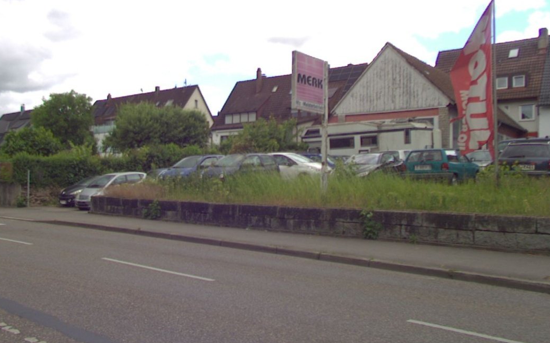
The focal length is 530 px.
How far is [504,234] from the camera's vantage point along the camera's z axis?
427 inches

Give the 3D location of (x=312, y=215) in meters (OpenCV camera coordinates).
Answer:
(0.90, 1.05, 13.19)

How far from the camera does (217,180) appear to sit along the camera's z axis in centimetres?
1690

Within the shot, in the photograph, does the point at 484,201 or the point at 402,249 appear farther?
the point at 484,201

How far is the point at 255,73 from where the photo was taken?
59.3 metres

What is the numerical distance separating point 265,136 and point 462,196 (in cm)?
2885

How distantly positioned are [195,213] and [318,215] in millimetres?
4375

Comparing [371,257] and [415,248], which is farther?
[415,248]

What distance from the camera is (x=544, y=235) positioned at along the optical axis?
34.5ft

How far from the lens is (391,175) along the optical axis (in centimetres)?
1495

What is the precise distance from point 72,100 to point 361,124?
46508 mm

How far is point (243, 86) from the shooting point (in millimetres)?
61609

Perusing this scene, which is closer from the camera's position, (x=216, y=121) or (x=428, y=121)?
(x=428, y=121)

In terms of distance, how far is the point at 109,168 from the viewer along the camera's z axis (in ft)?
94.7

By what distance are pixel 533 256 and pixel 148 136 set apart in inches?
1100

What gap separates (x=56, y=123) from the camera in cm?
6240

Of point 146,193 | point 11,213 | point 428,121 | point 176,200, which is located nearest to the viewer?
point 176,200

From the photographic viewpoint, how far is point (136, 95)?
7304cm

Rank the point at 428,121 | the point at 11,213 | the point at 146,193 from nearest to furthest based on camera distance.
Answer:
the point at 146,193, the point at 11,213, the point at 428,121

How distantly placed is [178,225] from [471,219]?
7.85 metres

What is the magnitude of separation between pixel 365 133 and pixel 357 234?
1631cm

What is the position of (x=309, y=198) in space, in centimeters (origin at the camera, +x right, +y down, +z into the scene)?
(86, 67, 1382)

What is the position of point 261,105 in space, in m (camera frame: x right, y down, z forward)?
(-1.56, -6.85, 56.59)
